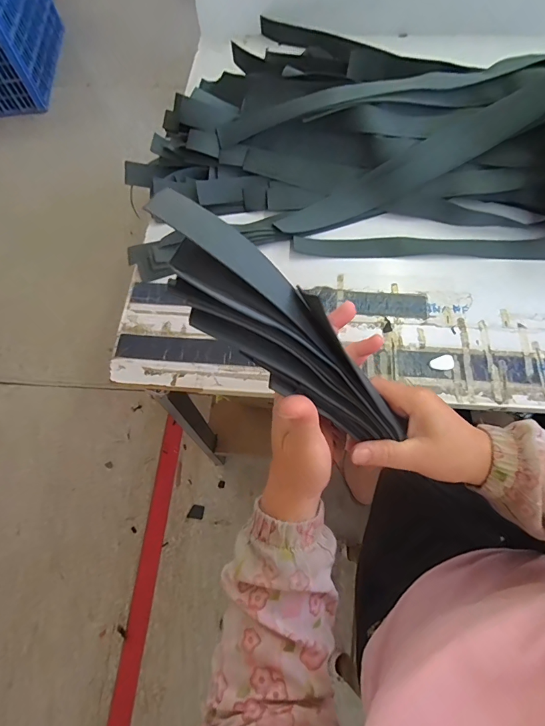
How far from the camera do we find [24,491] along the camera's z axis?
1.185 metres

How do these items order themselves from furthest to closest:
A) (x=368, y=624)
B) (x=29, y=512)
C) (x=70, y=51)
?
(x=70, y=51)
(x=29, y=512)
(x=368, y=624)

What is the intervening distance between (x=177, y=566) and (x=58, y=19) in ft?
8.856

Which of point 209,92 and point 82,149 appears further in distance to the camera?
point 82,149

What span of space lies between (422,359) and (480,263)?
19.7 cm

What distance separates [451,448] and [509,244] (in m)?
0.458

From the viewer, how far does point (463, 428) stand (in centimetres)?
32.1

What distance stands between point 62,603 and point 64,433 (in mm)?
481

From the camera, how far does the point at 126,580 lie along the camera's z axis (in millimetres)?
1086

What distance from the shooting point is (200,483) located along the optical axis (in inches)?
46.65

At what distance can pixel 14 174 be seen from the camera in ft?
6.078

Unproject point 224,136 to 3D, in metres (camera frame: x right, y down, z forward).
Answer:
(-0.078, -0.371, 0.639)

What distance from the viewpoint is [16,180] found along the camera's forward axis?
6.090 feet

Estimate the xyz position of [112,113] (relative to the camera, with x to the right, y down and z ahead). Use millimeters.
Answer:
(-826, -1294, 2025)

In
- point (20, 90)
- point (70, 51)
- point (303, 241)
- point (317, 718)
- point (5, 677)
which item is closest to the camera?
point (317, 718)

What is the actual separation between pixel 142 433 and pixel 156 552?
357 millimetres

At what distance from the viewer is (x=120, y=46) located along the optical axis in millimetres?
2028

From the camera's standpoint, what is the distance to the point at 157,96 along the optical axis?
2.117 metres

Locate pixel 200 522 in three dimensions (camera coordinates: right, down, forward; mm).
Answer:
(-210, 469, 1142)

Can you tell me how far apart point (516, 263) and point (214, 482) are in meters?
0.966

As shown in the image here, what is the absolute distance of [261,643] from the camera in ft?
0.956

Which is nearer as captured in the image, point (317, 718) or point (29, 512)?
point (317, 718)

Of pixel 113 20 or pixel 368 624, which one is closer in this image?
pixel 368 624
